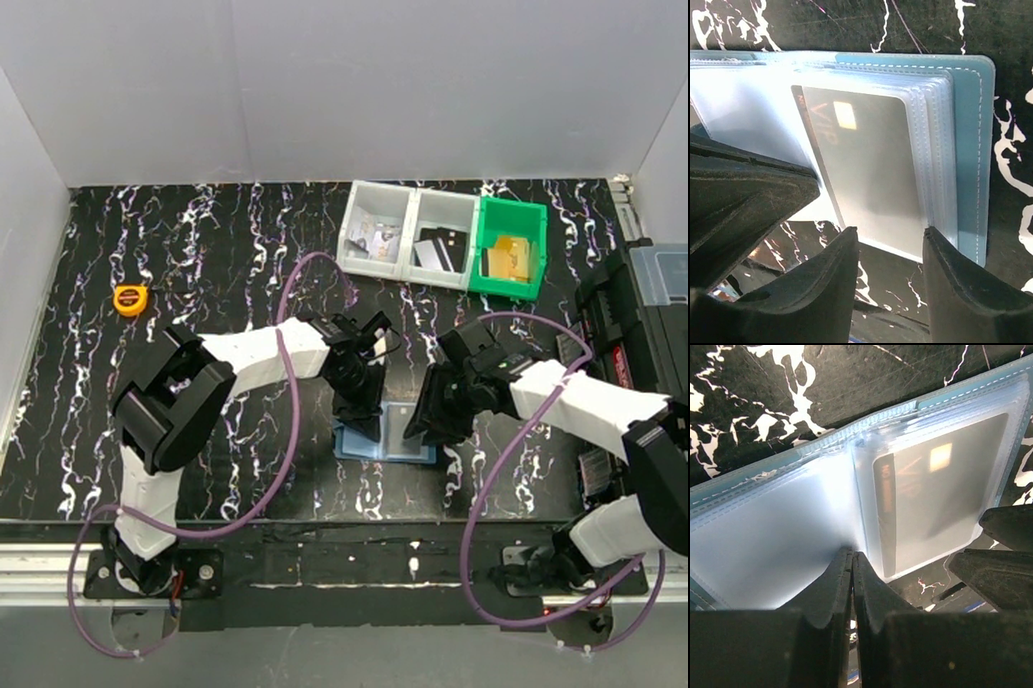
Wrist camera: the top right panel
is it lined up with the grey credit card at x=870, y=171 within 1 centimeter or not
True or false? false
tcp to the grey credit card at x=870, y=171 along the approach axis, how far Looks like 17 millimeters.
